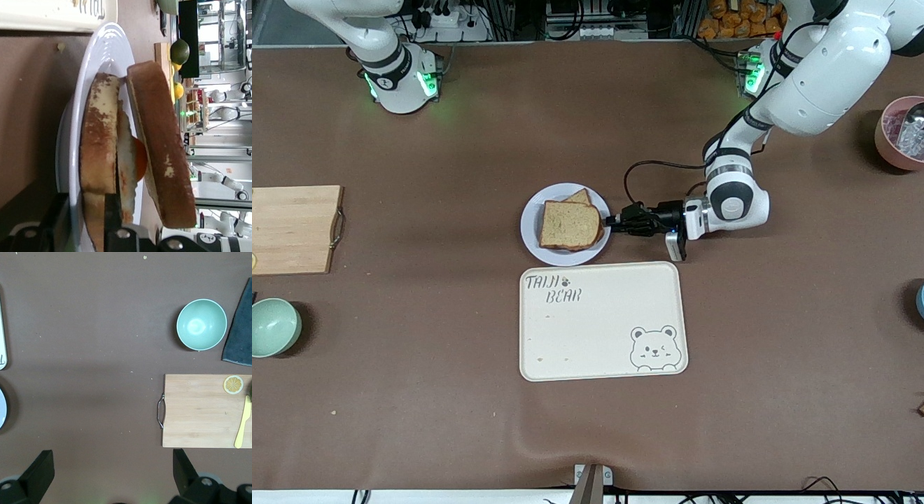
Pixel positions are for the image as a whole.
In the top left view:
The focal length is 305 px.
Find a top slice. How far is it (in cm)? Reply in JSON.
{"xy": [162, 151], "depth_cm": 16.4}
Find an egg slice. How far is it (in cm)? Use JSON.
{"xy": [126, 162], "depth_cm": 18.6}
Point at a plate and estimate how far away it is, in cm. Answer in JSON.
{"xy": [111, 48], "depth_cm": 24.9}
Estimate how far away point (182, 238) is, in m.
0.112
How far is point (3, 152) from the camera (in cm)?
15.6
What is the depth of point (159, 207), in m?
0.172
